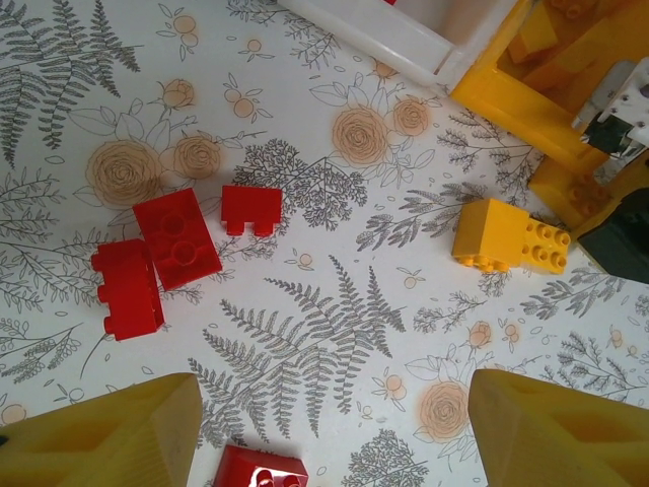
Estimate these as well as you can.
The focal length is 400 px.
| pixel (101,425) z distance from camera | 2.8 in. |
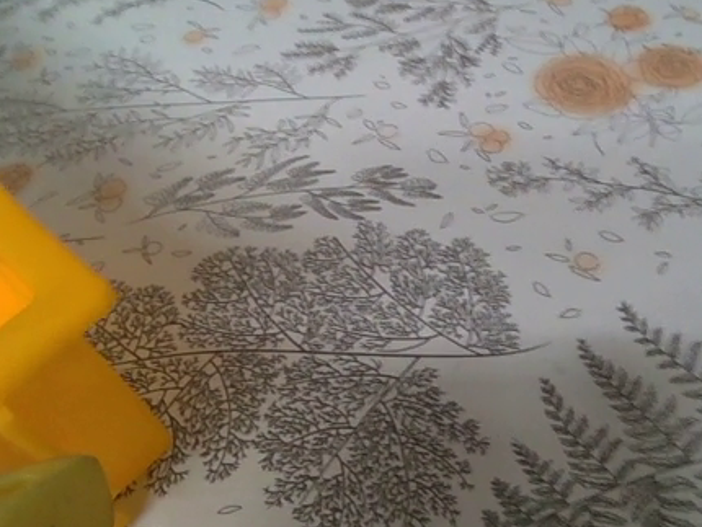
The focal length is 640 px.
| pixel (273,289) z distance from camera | 8.4 in. |
